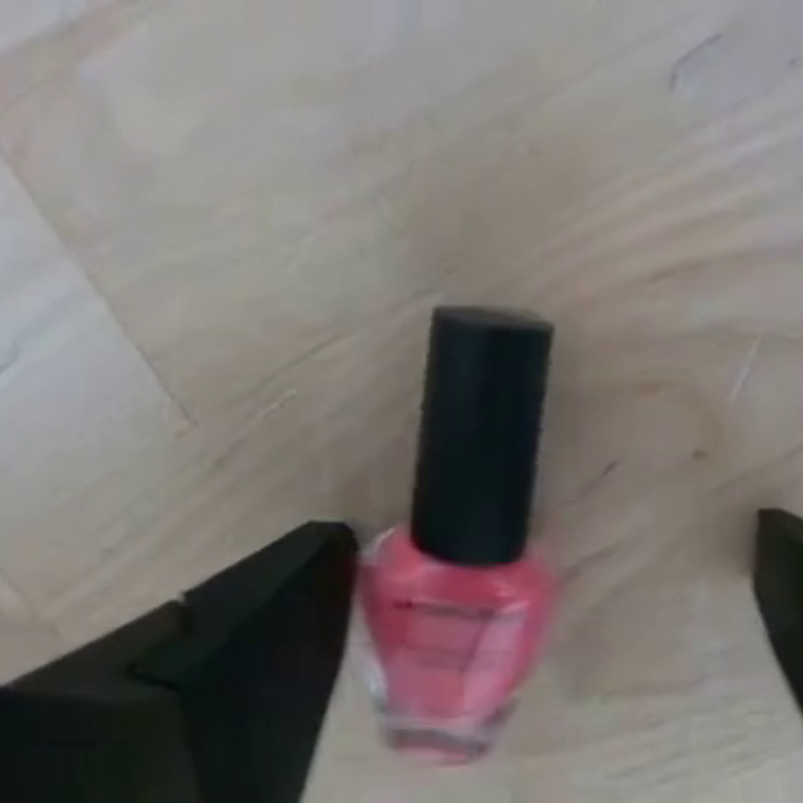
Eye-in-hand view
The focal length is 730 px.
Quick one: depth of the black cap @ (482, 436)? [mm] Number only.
84

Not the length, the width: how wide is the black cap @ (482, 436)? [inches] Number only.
0.5

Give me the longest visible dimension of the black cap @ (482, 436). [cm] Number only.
3.1

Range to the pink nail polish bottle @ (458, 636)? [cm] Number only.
8.9

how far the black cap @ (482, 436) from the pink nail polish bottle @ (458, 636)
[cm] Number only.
2.5

